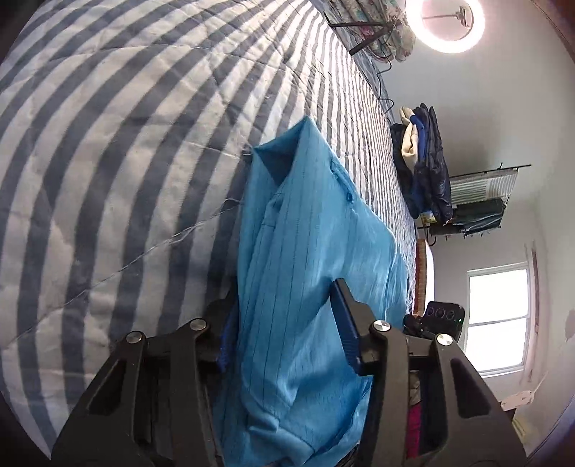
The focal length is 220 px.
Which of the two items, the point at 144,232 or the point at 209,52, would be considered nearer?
the point at 144,232

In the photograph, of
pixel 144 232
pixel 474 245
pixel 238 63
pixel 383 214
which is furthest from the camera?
pixel 474 245

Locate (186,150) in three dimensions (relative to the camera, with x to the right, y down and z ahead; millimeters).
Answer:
(-58, -44, 114)

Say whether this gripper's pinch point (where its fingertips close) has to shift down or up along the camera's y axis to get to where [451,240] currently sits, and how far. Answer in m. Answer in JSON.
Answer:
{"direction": "down", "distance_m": 0.195}

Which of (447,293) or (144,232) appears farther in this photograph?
(447,293)

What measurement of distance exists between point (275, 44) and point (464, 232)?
3.24 meters

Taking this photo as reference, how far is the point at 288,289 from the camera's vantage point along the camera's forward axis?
0.11 metres

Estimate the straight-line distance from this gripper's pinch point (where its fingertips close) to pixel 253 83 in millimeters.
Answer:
163

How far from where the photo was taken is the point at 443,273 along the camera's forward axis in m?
2.96

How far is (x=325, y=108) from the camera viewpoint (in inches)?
10.52

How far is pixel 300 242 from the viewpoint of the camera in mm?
113

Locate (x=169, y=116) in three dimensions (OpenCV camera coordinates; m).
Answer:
(-0.068, -0.064, 0.104)

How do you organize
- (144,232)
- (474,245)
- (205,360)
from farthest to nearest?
(474,245) > (144,232) > (205,360)

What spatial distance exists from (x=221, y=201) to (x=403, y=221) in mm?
610

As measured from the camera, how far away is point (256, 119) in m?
0.16

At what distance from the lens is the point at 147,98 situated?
0.300 feet

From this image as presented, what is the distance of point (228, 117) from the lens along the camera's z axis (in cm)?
13.9

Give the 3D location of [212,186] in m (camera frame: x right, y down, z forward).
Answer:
(-0.044, -0.024, 0.127)

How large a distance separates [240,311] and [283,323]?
0.02 meters

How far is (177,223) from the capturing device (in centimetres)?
10.7

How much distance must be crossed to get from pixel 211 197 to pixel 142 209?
4.4 cm

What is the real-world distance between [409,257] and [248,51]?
0.69 metres

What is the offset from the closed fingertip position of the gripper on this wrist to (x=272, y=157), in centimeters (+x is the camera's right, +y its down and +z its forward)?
(-1.0, -8.4, 2.2)

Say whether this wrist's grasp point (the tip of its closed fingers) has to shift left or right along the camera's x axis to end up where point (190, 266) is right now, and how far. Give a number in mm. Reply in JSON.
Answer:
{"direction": "left", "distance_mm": 51}

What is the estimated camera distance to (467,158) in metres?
1.80

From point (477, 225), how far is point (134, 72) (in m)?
3.22

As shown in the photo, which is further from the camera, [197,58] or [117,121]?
[197,58]
